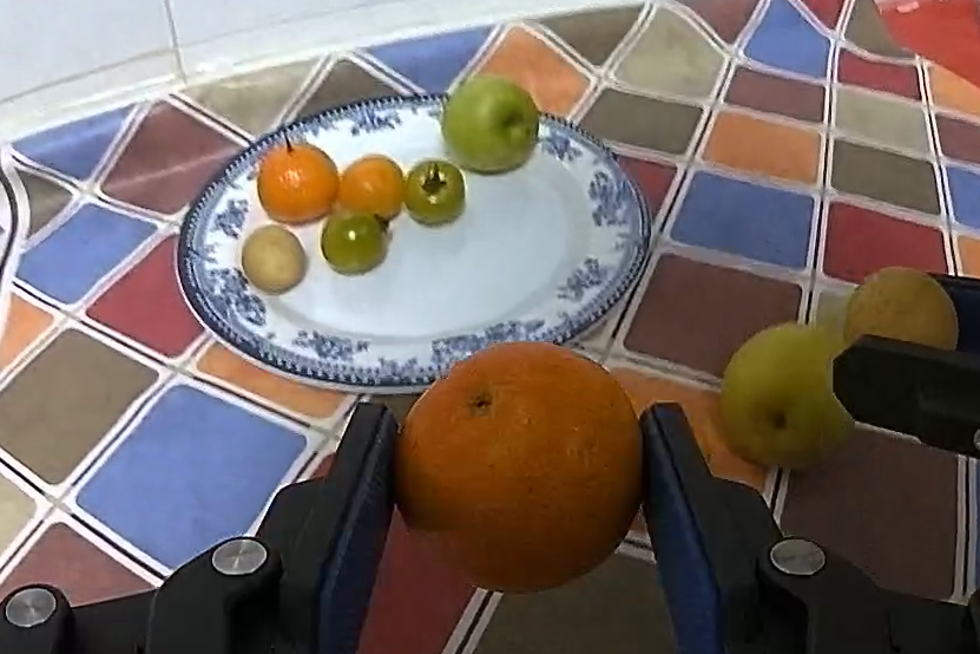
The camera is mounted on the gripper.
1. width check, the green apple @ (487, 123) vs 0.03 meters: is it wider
Yes
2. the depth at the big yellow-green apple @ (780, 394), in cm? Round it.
Roughly 21 centimeters
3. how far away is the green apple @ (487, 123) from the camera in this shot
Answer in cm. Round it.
Roughly 35 centimeters
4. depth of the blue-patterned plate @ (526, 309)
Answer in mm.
Roughly 289 millimeters
